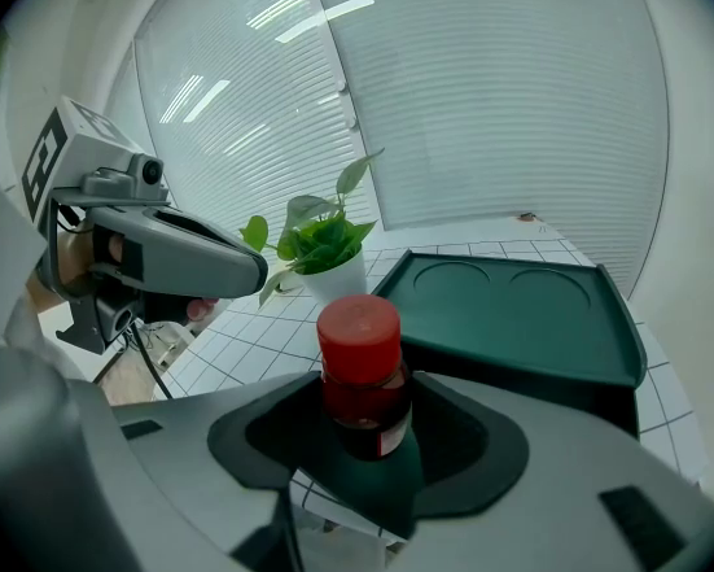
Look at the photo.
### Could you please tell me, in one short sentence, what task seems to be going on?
A gripper seems to be picking up or moving a small item at a table.

### Depth order question: does the worktop near (249, 333) come after the box near (520, 321) going away from the camera?
Yes.

### Depth estimate for the spot at (499, 166), please. Measure in centimeters.
39.9

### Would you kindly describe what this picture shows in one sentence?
A gripper's jaws hold a red-topped bottle over a white tiled table with a potted plant and a dark green tray-like object, while another gripper device is held at the left.

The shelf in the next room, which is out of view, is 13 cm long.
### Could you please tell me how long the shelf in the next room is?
13 cm

### is the camera less than 12 cm away from the small bottle near (362, 385)
Yes.

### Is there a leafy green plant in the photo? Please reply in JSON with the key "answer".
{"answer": "yes"}

### What's the difference between how far the spot at (384, 227) is and how far the spot at (299, 221) is from the camera (centimeters)?
43.3

